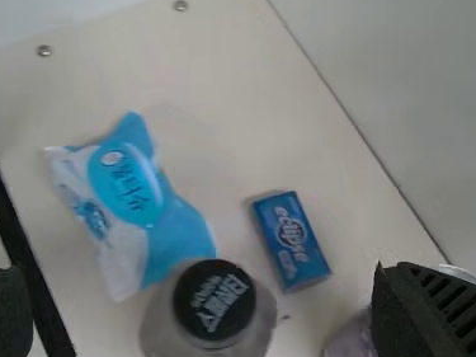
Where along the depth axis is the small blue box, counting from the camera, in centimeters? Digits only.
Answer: 39
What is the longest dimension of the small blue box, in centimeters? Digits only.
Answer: 8
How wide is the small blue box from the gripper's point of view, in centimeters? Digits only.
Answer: 4
